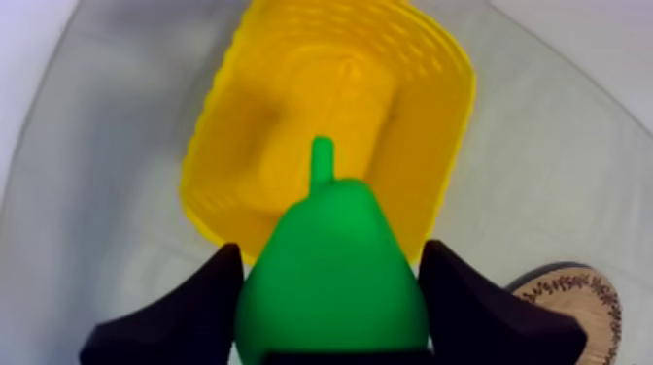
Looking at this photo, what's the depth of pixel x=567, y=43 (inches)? 14.5 in
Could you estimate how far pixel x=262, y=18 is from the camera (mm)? 276 mm
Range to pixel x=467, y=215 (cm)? 39.3 cm
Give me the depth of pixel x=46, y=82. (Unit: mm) 345 mm
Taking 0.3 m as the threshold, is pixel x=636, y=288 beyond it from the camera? Yes
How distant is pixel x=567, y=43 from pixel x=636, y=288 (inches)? 15.3 in
